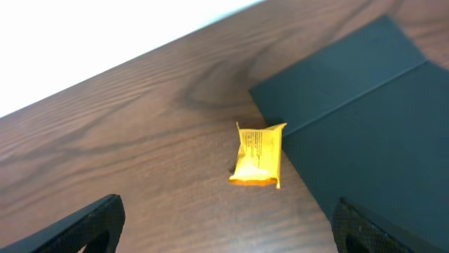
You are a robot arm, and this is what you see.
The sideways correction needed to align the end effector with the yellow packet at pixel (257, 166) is 3.4 centimeters to the right.
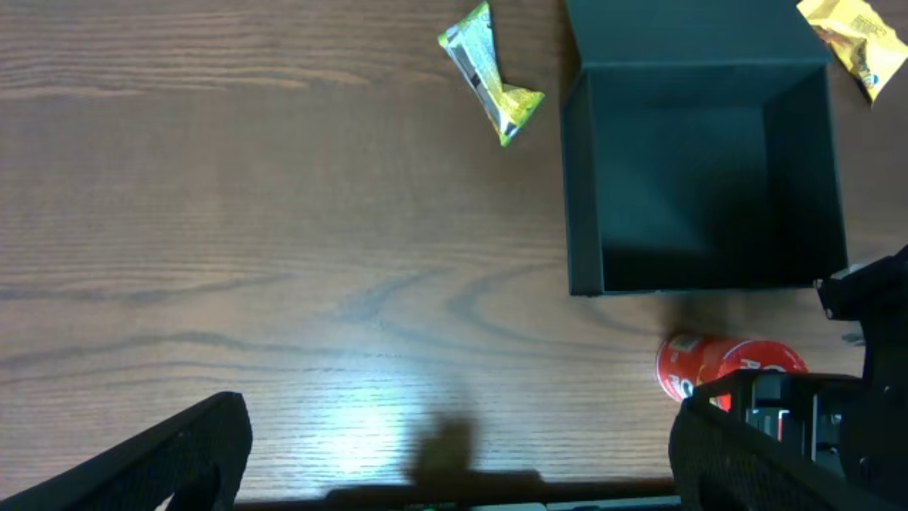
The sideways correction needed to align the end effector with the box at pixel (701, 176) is 23.1 centimeters to the right.
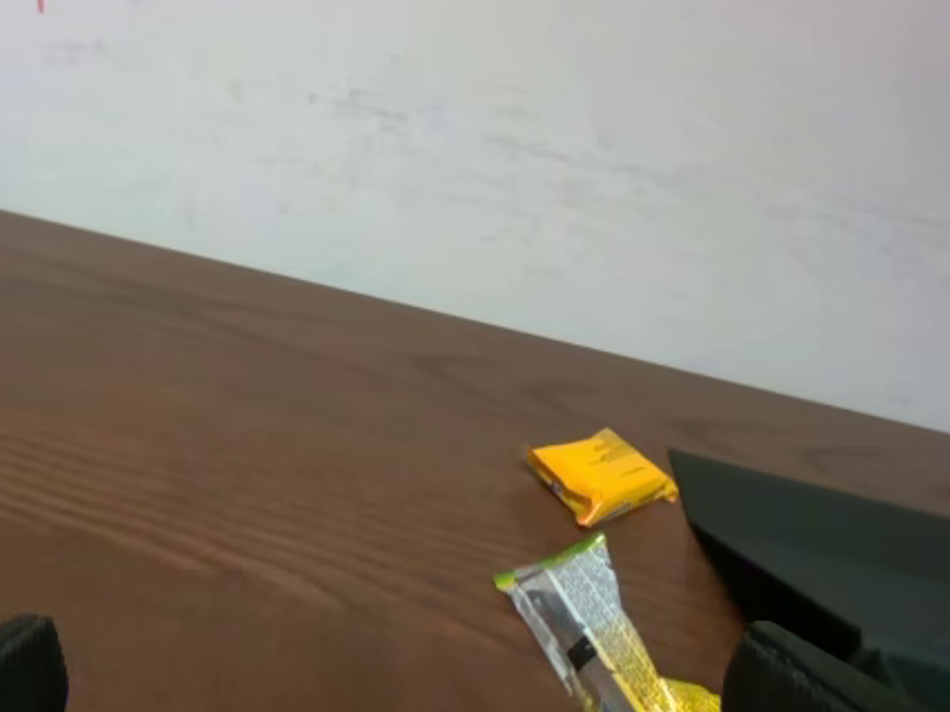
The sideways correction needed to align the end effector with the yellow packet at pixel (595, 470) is 11.6 centimeters to the right.
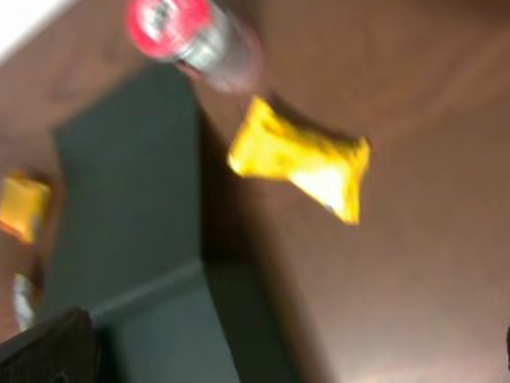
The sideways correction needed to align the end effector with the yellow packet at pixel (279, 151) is 1.4 centimeters to the left.
